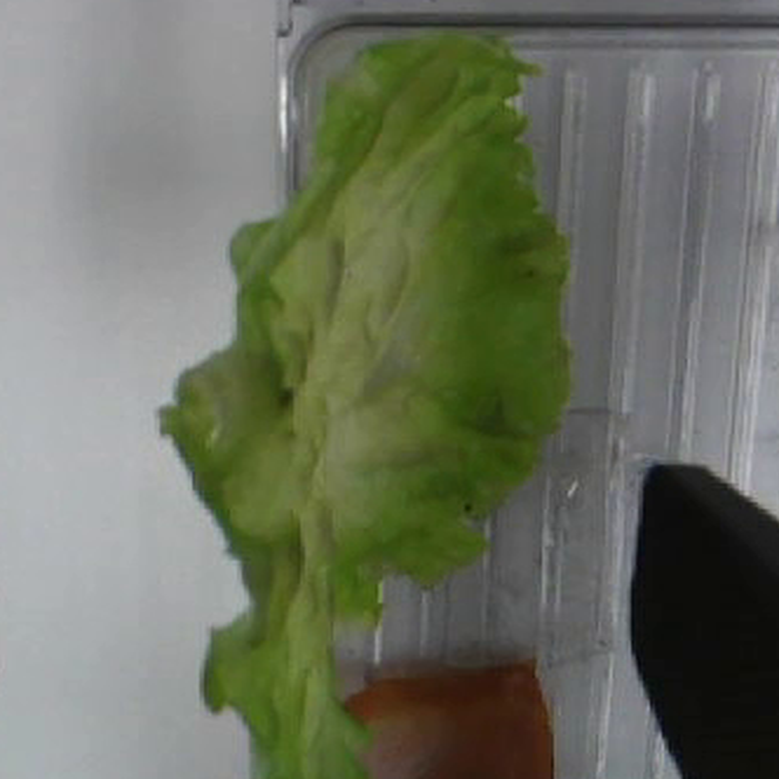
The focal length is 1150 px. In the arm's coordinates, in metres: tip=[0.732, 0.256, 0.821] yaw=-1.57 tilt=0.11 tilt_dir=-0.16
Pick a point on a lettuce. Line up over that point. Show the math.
Lettuce: at (383, 395)
Where the gripper would land: (297, 483)
Error right in the image ≈ 0.016 m
Error up in the image ≈ -0.008 m (measured in the arm's xy plane; from this camera angle, the point appears above the landing spot)
Image right, in the arm's axes = (cos(yaw), sin(yaw)) = (cos(-1.57), sin(-1.57)) = (0.001, -1.000)
Image up, in the arm's axes = (-sin(yaw), cos(yaw)) = (1.000, 0.001)
Move = error right × image right + error up × image up = 0.016 × (0.001, -1.000) + (-0.008) × (1.000, 0.001) = (-0.008, -0.016) m
Target = tip + move = (0.732, 0.256) + (-0.008, -0.016) = (0.724, 0.240) m
Distance to move = √((-0.008)² + (-0.016)²) = 0.018 m
Lined up already (within 0.02 m)? 0.018 < 0.02, so yes
